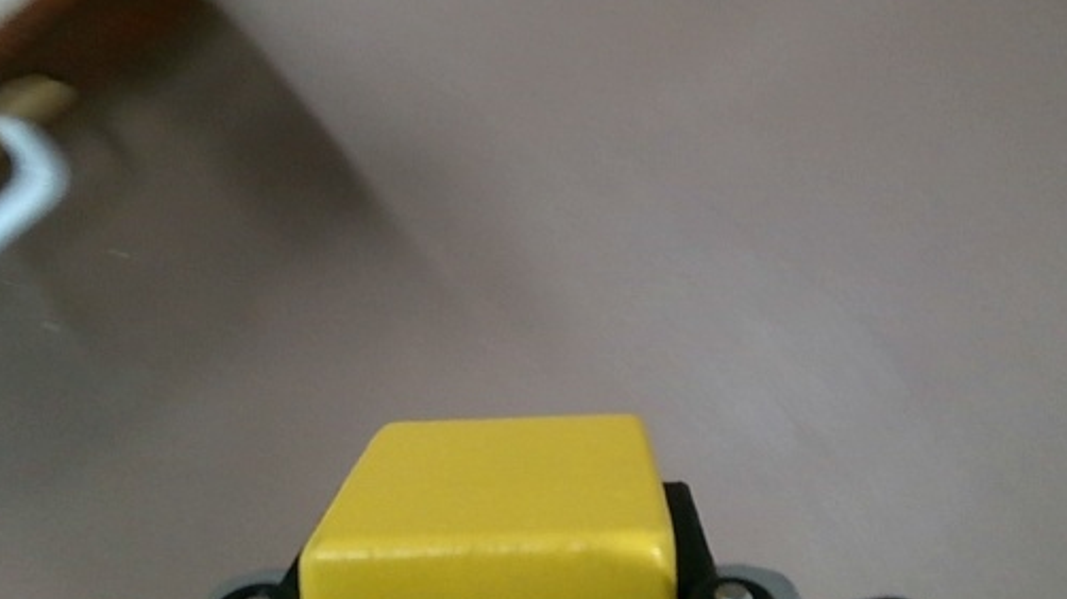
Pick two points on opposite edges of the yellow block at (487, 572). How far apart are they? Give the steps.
Actual size ~ 4.9 cm
Opposite edges: (300, 572), (674, 572)
Size in pixels = 674 - 300 = 374 px
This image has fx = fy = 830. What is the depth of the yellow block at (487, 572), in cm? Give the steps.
Distance = focal length * actual size / size in pixels = 830 * 4.9 / 374 = 10.9 cm
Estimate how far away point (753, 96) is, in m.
0.455
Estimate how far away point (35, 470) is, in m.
0.454
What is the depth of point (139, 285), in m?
0.454
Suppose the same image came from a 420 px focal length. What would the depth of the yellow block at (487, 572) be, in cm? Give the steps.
Distance = focal length * actual size / size in pixels = 420 * 4.9 / 374 = 5.5 cm
